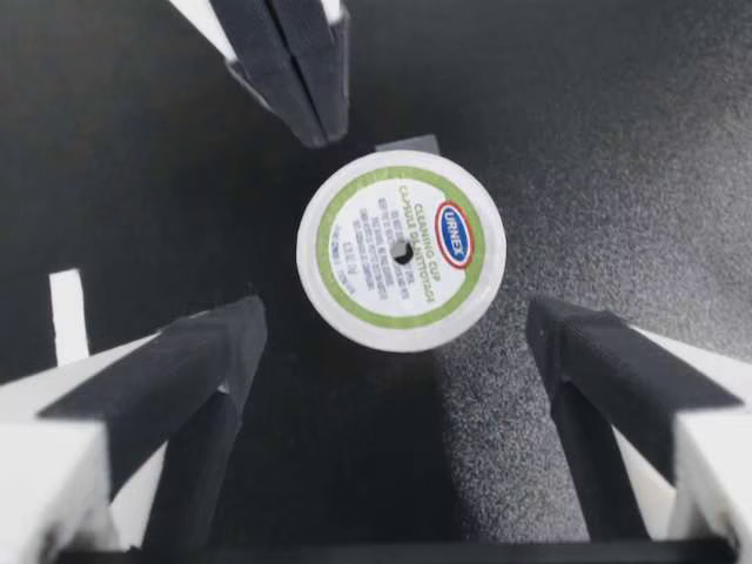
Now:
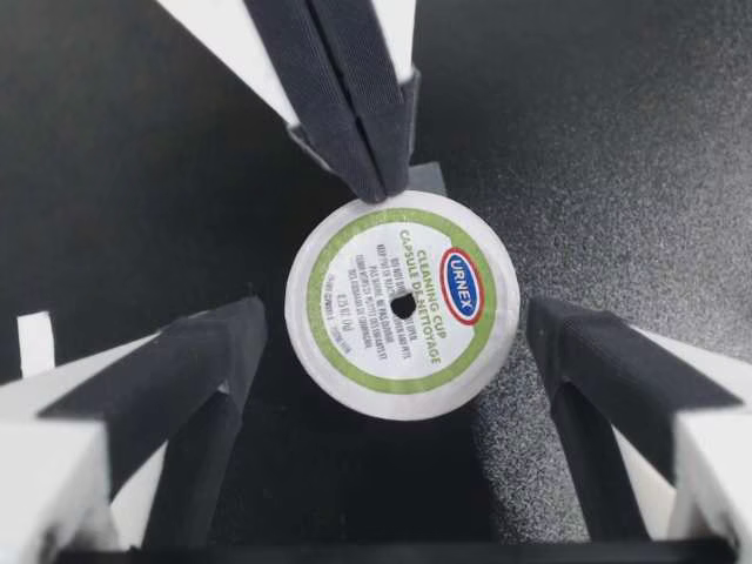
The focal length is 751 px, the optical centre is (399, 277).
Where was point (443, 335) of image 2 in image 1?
[438, 278]
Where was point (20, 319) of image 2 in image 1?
[52, 276]
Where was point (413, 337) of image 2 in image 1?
[410, 281]
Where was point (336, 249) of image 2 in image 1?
[342, 203]
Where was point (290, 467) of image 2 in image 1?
[299, 408]
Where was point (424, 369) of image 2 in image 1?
[421, 308]
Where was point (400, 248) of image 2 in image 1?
[399, 202]
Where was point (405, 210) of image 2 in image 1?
[404, 168]
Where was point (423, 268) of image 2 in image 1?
[420, 220]
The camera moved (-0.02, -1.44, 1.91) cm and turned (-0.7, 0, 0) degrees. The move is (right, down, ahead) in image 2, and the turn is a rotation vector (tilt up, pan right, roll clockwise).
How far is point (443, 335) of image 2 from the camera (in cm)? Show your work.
In image 1: (438, 278)
Lens distortion: small
Corrected for the turn = (438, 278) rotated by (0.7, 0, 0) degrees = (438, 269)
Disparity in y = 269 - 335 = -66 px
Pixels from centre = 269 - 277 = -8 px
Depth = (focal length * move down - pixels from centre * move ahead) / disparity = (751 * (-1.44) - (-8) * 1.91) / (-66) = (-1081.44 - (-15.28)) / (-66) = -1066.16 / (-66) = 16.2 cm
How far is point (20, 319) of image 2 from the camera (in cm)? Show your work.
In image 1: (52, 276)
Lens distortion: small
Corrected for the turn = (52, 276) rotated by (0.7, 0, 0) degrees = (52, 267)
Disparity in y = 267 - 319 = -52 px
Pixels from centre = 267 - 277 = -10 px
Depth = (focal length * move down - pixels from centre * move ahead) / disparity = (751 * (-1.44) - (-10) * 1.91) / (-52) = (-1081.44 - (-19.1)) / (-52) = -1062.34 / (-52) = 20.4 cm
